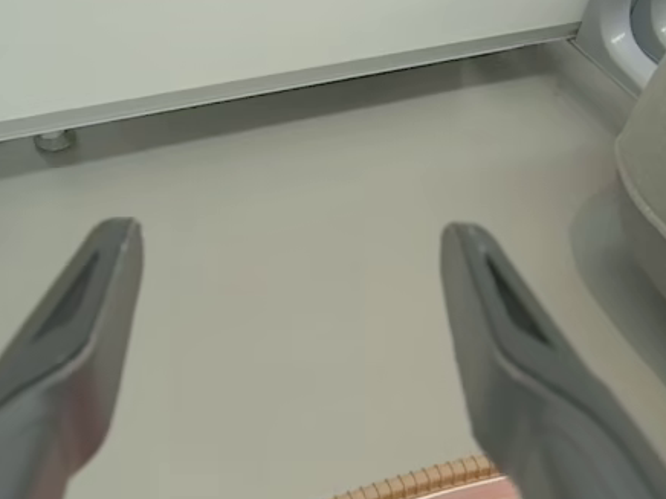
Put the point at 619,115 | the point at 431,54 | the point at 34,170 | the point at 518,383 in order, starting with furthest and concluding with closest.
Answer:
1. the point at 619,115
2. the point at 431,54
3. the point at 34,170
4. the point at 518,383

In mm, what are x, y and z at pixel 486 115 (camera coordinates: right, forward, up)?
(161, 788, 142)

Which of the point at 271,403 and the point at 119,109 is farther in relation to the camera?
the point at 119,109

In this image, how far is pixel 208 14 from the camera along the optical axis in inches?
23.19

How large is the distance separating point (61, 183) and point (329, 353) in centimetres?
28.7

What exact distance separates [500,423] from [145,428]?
0.465 m

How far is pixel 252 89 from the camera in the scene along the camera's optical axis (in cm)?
66.8

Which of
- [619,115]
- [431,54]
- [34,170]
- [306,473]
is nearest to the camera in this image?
[306,473]

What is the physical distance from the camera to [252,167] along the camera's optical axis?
69.7cm

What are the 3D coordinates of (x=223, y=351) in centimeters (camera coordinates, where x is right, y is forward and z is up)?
(-8.1, 56.2, -7.6)

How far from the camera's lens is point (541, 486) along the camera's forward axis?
0.251 feet

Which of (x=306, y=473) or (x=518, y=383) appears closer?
(x=518, y=383)

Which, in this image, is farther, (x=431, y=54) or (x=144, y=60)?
(x=431, y=54)

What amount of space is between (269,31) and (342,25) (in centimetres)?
7.2

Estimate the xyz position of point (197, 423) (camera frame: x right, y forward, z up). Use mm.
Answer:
(-94, 524, -121)

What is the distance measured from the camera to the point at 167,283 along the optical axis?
0.596 m

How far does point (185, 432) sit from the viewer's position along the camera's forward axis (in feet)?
1.701

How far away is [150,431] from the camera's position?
0.515 metres

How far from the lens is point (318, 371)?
56.3cm

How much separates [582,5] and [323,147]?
0.309m

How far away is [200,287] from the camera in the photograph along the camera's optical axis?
599 millimetres

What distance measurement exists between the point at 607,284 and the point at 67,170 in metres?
0.486

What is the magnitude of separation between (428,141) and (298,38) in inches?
7.05
